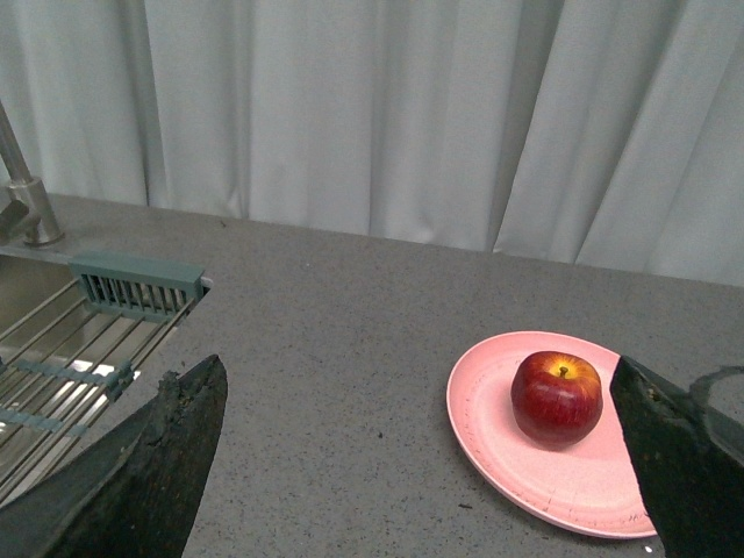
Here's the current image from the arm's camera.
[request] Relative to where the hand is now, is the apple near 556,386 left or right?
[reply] Right for the apple near 556,386.
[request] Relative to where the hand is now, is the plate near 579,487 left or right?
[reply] Right for the plate near 579,487.
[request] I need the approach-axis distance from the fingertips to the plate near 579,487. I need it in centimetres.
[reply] About 17.4 cm, forward only.
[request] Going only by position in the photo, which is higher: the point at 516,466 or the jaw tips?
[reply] In the photo, the jaw tips appear higher than the point at 516,466.
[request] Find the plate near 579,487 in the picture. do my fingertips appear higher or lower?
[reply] The fingertips are higher in the picture.
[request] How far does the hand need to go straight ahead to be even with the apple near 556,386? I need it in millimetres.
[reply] About 216 mm, forward only.
